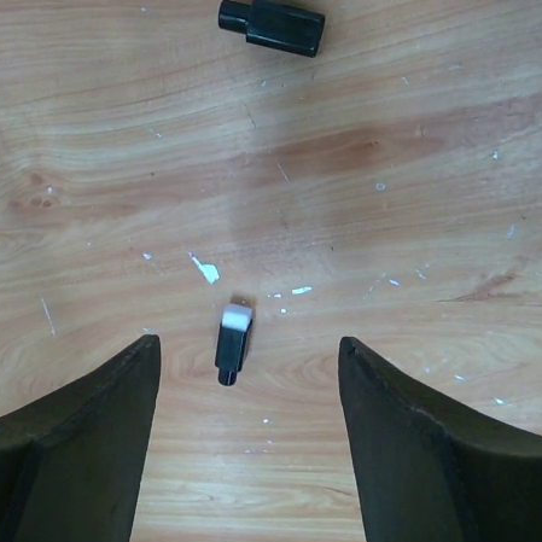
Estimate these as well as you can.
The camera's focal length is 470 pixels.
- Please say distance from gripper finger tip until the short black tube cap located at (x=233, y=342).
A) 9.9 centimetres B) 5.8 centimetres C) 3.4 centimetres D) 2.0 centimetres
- B)
